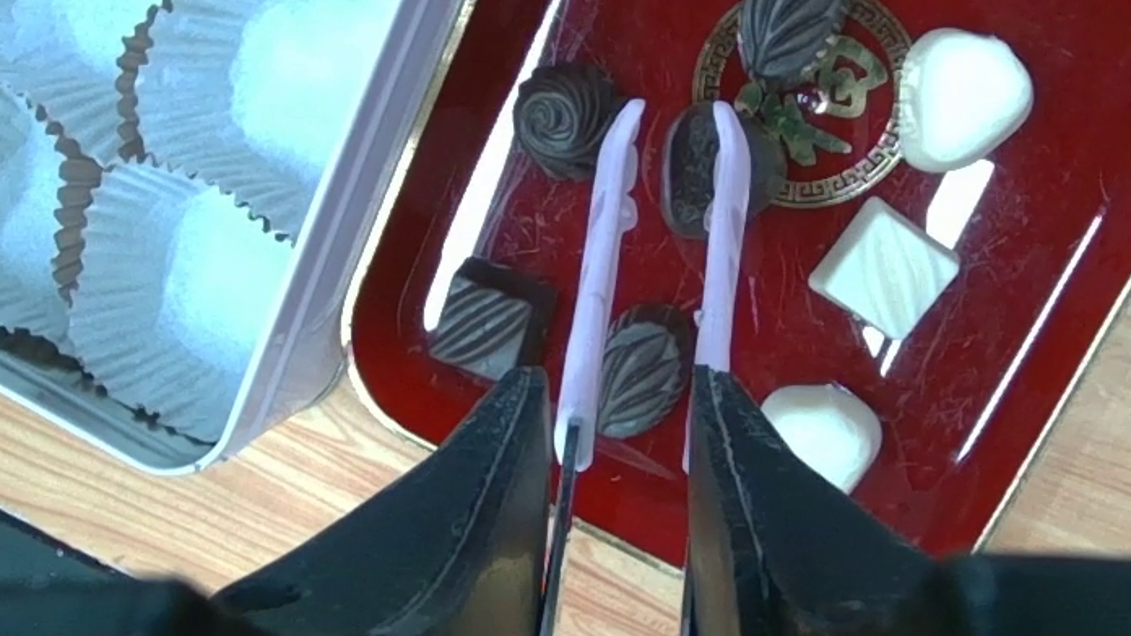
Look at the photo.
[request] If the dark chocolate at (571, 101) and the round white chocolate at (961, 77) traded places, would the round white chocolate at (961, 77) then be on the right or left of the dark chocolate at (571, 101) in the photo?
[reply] Left.
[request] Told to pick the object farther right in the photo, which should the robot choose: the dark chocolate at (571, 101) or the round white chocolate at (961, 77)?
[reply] The round white chocolate.
